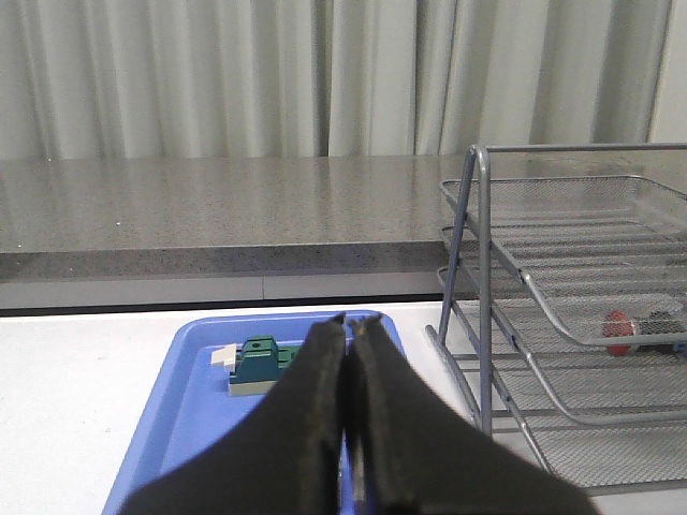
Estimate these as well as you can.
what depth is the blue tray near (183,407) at I'd say 54.1 cm.
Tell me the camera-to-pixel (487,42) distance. 123.4 cm, roughly.
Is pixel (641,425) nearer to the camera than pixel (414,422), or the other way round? Pretty sure it's pixel (414,422).
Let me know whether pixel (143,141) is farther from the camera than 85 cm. yes
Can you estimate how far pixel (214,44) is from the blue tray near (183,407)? Roughly 88.2 cm.
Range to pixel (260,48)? Roughly 115.7 cm.
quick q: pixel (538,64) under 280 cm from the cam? yes
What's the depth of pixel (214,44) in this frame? Maybe 117.8 cm.
